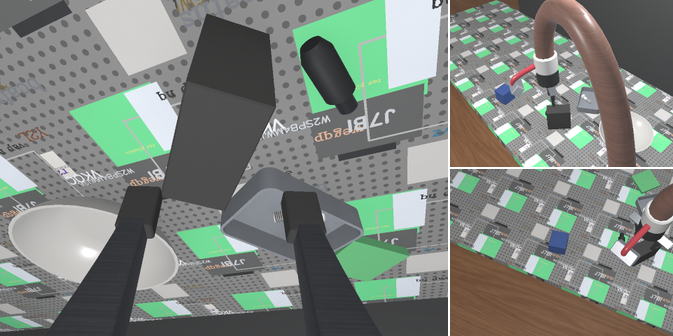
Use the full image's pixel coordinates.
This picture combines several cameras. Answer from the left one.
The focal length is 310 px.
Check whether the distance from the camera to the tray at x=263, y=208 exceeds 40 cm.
no

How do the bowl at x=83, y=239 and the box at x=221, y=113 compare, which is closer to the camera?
Should be the box.

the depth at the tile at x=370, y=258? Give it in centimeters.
Maybe 30.6 cm.

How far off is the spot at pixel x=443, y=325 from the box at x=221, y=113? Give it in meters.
Looks like 0.557 m.

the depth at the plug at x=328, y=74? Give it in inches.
6.3 in.

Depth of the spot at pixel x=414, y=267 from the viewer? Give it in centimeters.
Close to 33.0 cm.

